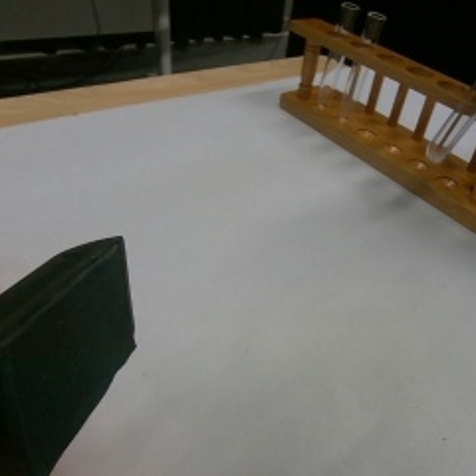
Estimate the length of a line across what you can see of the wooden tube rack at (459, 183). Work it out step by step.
True span: about 8.8 cm
Edge pixels: (379, 168), (425, 67)
Span in pixels = sqrt((425 - 379)^2 + (168 - 67)^2) = 111 px
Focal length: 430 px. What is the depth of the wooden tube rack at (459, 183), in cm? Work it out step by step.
Distance from the camera = focal length * true span / span in pixels = 430 * 8.8 / 111 = 34.1 cm
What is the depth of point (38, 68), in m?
1.787
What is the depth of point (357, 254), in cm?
29.4
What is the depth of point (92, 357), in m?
0.073
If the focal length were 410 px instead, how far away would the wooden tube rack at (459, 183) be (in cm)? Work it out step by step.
Distance from the camera = focal length * true span / span in pixels = 410 * 8.8 / 111 = 32.5 cm
